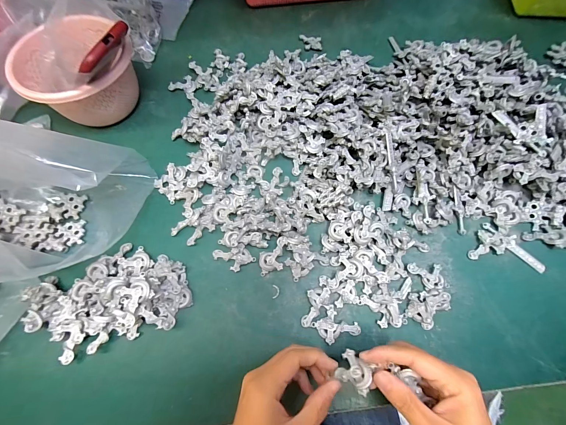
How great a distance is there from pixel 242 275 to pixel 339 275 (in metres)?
0.113

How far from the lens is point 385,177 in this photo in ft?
1.158

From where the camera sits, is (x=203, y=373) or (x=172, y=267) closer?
(x=203, y=373)

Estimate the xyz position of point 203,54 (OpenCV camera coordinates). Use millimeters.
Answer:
(-137, -272, 475)

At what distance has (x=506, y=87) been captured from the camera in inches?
15.10

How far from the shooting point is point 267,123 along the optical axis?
0.392 metres

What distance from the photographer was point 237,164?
37.9cm

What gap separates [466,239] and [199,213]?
0.332 m

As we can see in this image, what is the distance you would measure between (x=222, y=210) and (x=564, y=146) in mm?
436

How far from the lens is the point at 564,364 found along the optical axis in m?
0.284

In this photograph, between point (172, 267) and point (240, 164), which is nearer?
point (172, 267)

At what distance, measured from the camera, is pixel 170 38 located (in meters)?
0.491

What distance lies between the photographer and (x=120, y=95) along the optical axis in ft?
1.246

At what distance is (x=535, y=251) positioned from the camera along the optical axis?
33.2 cm

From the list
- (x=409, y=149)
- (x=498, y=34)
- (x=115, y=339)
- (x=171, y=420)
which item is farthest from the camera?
(x=498, y=34)

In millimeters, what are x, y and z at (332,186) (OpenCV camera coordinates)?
(63, -33, 353)

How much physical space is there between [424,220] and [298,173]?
170 millimetres

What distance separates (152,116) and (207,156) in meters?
0.133

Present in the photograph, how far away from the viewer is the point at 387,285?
1.033 feet

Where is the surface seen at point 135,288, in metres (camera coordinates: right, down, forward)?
(-0.150, 0.077, 0.281)

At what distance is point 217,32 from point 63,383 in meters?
0.552

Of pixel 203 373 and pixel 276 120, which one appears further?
pixel 276 120

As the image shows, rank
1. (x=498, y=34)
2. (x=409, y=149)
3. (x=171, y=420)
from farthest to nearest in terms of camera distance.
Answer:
(x=498, y=34) → (x=409, y=149) → (x=171, y=420)
